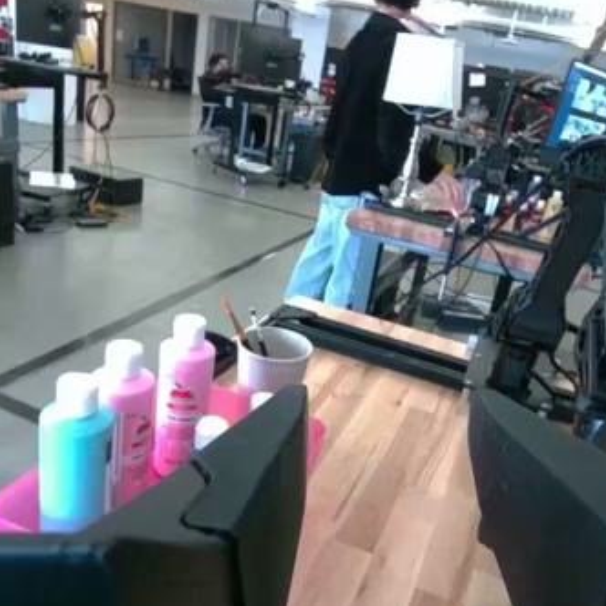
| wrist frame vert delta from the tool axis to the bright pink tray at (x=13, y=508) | Down 8.7 inches |
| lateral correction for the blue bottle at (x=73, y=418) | Left 7.6 inches |
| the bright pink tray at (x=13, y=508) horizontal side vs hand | Left |
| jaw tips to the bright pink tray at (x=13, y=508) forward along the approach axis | 10.3 inches |
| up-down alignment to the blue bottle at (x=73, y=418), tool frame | Down 5.7 inches |
